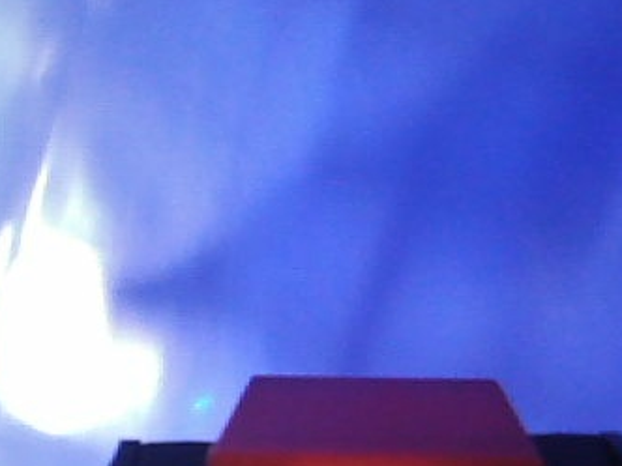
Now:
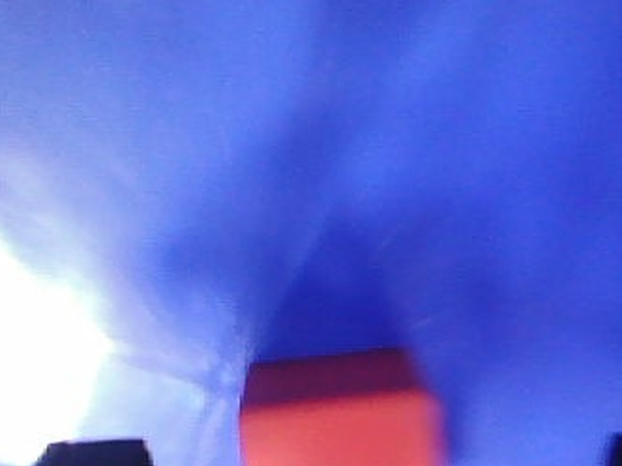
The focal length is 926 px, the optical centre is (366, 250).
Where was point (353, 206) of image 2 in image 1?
[516, 145]
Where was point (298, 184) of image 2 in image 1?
[451, 116]
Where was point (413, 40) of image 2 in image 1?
out of view
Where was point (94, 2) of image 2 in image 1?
out of view
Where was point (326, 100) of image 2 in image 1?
[490, 11]
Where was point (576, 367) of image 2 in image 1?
out of view
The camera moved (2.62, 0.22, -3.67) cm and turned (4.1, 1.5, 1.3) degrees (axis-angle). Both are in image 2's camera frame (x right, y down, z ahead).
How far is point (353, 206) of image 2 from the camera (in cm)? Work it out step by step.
Same point in image 1: (516, 145)
Lens distortion: small
Corrected for the turn = (516, 145) rotated by (-4.1, -1.5, -1.3) degrees = (489, 209)
Shift in x = 489 - 353 = 136 px
Pixels from centre = 489 - 366 = 123 px
Depth = (focal length * move right - pixels from centre * move ahead) / shift = (926 * 2.62 - 123 * (-3.67)) / 136 = (2426.12 - (-451.41)) / 136 = 2877.53 / 136 = 21.2 cm
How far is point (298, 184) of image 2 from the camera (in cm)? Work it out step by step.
Same point in image 1: (451, 116)
Lens distortion: small
Corrected for the turn = (451, 116) rotated by (-4.1, -1.5, -1.3) degrees = (424, 182)
Shift in x = 424 - 298 = 126 px
Pixels from centre = 424 - 366 = 58 px
Depth = (focal length * move right - pixels from centre * move ahead) / shift = (926 * 2.62 - 58 * (-3.67)) / 126 = (2426.12 - (-212.86)) / 126 = 2638.98 / 126 = 20.9 cm
